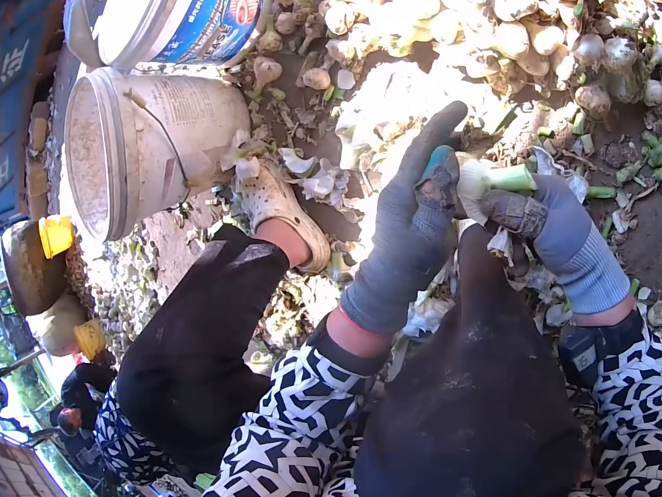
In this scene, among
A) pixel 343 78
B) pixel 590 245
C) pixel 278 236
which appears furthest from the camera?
pixel 278 236

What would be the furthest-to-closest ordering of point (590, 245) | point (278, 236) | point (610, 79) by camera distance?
point (278, 236)
point (610, 79)
point (590, 245)

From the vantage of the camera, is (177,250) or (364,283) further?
(177,250)

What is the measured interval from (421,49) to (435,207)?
0.394m

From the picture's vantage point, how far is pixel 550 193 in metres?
0.198

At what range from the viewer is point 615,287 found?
0.190m

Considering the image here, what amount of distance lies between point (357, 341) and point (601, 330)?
22.3cm

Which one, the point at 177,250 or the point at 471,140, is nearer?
the point at 471,140

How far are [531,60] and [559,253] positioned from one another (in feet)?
0.991

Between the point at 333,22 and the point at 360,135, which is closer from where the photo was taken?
the point at 333,22

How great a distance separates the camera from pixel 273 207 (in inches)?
23.74

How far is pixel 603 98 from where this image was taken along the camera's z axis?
29.2 cm

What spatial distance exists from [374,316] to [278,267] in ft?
1.078

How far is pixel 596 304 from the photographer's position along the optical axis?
8.04 inches

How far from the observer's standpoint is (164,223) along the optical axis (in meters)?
0.942

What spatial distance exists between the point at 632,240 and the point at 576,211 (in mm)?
383

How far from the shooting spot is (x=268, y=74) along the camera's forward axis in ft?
1.837

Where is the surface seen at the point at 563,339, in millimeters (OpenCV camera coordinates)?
(197, 85, 216)

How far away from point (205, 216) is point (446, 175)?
0.776 metres

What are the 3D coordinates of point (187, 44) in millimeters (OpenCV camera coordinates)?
(-295, -362, 468)

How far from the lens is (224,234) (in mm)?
541

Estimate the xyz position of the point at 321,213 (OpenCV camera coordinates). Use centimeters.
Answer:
(-2.0, -7.1, 64.6)

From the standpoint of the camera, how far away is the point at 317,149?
0.607 m
